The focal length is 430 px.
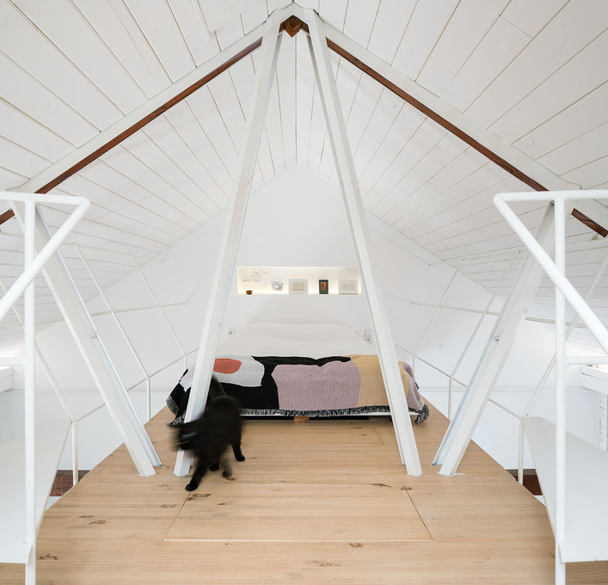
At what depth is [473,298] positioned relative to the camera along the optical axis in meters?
4.23

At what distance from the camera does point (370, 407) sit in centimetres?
224

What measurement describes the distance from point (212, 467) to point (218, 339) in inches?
19.4

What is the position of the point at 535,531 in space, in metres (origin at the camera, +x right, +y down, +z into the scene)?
(0.67, 0.69, 1.25)

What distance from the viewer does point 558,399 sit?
2.78 ft

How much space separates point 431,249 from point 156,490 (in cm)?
333

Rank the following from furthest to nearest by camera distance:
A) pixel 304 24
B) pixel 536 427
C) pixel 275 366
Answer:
pixel 275 366 → pixel 304 24 → pixel 536 427

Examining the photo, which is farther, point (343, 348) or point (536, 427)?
point (343, 348)

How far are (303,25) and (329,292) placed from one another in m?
2.61

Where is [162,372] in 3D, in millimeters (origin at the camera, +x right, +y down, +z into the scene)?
(-1361, 767, 4122)

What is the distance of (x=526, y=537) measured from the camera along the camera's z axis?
122 centimetres

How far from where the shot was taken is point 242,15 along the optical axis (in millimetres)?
1717

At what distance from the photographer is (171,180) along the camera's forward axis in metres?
2.63

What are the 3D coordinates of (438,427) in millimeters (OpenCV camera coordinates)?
(683, 690, 2191)

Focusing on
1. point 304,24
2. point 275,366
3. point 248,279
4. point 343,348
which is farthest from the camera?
point 248,279

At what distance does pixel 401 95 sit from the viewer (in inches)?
72.7

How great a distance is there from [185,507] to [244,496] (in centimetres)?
20

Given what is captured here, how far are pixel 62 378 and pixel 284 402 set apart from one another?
2.99 meters

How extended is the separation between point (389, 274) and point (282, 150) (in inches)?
62.6

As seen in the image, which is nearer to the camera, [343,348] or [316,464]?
[316,464]

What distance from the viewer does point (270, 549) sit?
1.16m

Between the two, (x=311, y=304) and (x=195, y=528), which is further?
(x=311, y=304)

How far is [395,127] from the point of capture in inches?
87.7
